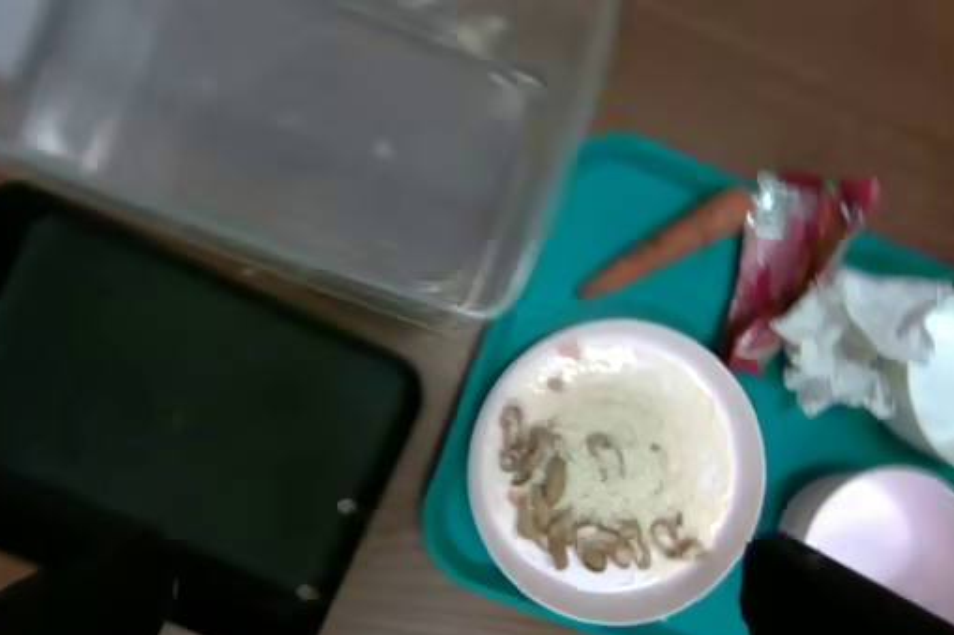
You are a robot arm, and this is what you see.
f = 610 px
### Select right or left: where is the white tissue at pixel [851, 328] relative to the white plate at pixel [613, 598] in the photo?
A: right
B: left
A: right

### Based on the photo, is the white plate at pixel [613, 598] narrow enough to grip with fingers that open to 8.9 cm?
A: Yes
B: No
B: No

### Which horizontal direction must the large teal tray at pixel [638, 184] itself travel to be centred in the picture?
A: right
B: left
B: left

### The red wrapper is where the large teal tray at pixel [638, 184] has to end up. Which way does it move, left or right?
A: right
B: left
A: right

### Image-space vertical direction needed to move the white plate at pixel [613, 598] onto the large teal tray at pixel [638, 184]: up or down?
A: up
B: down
A: up

